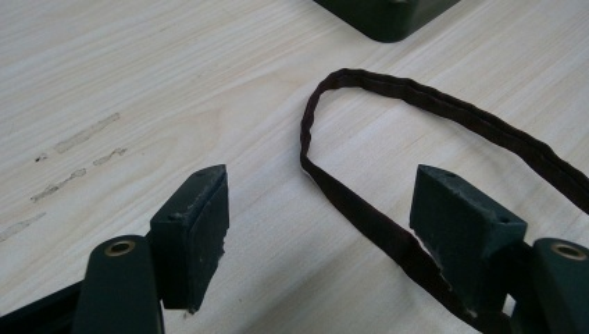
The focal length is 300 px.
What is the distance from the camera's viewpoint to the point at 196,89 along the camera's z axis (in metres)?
0.190

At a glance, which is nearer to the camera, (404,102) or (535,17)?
(404,102)

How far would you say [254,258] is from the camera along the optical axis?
5.50 inches

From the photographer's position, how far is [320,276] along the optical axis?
135mm

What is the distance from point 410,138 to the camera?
169 mm

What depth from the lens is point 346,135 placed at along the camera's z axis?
171 mm

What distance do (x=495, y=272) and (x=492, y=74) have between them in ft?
0.552

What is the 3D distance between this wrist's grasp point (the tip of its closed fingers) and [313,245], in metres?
0.042

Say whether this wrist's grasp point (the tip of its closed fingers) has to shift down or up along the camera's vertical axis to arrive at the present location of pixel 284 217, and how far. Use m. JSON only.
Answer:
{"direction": "down", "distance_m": 0.019}

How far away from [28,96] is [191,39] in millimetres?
109

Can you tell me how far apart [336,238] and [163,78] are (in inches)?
5.87

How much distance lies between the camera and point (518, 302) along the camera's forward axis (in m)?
0.066

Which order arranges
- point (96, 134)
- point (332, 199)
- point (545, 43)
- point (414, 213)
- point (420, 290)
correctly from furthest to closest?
point (545, 43) > point (96, 134) > point (332, 199) > point (420, 290) > point (414, 213)

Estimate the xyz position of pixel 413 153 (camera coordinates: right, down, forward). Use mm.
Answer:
(66, -7, 164)

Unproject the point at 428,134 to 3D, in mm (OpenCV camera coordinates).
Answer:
(77, -18, 170)

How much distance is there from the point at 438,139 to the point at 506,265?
11.1cm

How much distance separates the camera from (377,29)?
0.201 meters

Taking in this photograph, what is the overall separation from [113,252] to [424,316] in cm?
12.1

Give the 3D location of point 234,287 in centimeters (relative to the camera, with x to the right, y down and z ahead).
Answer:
(-2.6, 5.4, 13.4)

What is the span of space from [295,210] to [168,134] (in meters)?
0.087

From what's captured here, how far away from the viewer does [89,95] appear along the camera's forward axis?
0.190 m

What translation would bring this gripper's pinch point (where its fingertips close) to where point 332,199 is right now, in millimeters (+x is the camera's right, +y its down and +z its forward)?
(9, 10, 39)

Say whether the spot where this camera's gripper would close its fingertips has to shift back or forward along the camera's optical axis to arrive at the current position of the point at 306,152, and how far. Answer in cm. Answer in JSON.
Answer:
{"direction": "forward", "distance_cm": 5.0}

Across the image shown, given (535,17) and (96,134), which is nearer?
(96,134)

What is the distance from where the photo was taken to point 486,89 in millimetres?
185

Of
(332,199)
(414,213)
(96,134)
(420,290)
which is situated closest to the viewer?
(414,213)

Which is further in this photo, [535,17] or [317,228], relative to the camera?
[535,17]
